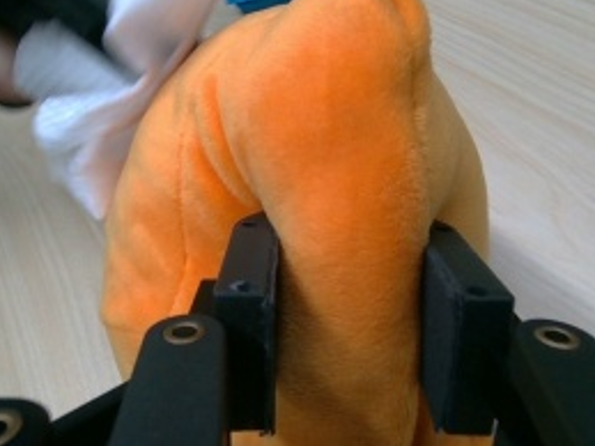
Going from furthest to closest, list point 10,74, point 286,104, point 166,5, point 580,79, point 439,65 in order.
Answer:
point 439,65 → point 580,79 → point 10,74 → point 166,5 → point 286,104

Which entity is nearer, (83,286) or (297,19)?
(297,19)

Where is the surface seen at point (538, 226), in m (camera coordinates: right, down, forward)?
(0.098, 0.001, 0.203)

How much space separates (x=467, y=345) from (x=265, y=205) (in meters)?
0.043

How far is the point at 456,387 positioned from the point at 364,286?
0.84 inches

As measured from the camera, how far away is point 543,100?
241 mm

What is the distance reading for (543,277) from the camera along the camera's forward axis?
7.51 inches

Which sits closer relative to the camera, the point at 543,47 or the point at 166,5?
the point at 166,5

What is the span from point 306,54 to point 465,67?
0.212 metres

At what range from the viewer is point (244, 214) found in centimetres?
10.6

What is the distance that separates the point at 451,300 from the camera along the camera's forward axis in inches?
2.91

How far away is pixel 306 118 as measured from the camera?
0.084 meters

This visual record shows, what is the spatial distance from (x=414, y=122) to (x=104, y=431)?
0.067 meters

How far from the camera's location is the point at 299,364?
89mm

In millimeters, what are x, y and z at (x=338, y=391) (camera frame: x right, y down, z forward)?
(7, 30, 88)

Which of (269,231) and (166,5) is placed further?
(166,5)

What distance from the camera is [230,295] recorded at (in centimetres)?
7.3

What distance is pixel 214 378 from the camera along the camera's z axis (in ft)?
0.195

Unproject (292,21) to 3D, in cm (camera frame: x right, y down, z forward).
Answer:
(-0.1, -3.5, 8.5)

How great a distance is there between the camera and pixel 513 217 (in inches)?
8.21

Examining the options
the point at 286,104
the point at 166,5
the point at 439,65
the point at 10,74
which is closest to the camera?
the point at 286,104
